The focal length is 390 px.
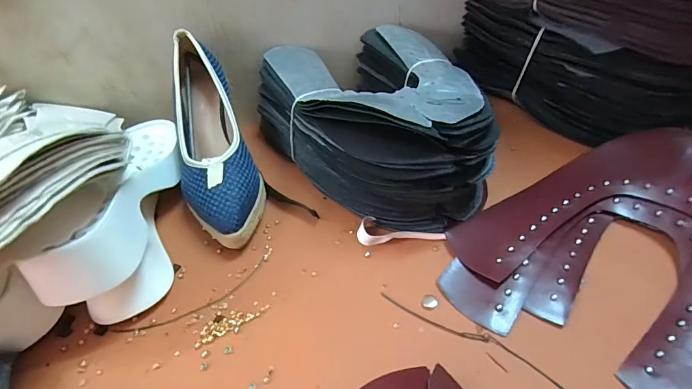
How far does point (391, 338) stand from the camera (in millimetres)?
302

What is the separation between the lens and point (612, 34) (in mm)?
379

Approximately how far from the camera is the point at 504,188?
1.353 feet

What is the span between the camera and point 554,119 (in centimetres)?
47.8

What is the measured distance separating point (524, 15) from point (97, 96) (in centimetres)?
50.3

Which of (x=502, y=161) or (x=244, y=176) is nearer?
(x=244, y=176)

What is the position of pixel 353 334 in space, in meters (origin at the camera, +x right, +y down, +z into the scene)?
(0.006, 0.110, 0.306)

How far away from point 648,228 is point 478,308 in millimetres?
184

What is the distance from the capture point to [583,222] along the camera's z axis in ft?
1.21

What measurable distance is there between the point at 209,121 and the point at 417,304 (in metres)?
0.29

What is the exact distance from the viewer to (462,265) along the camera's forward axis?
1.113 feet

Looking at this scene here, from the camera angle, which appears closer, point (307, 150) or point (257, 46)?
point (307, 150)

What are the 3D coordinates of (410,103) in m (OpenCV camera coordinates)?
(0.062, -0.086, 0.370)

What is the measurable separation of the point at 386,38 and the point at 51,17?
1.190 ft

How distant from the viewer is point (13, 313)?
11.58 inches

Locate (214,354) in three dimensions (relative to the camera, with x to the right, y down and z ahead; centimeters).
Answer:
(-10.4, 12.6, 30.7)

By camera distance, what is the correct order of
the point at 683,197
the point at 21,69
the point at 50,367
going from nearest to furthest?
1. the point at 50,367
2. the point at 683,197
3. the point at 21,69

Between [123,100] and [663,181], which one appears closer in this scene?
[663,181]

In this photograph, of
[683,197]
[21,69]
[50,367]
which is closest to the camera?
[50,367]

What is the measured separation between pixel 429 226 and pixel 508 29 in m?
0.29

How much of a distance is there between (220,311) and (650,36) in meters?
0.47

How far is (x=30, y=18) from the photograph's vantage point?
387 millimetres

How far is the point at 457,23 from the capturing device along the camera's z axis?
0.56m
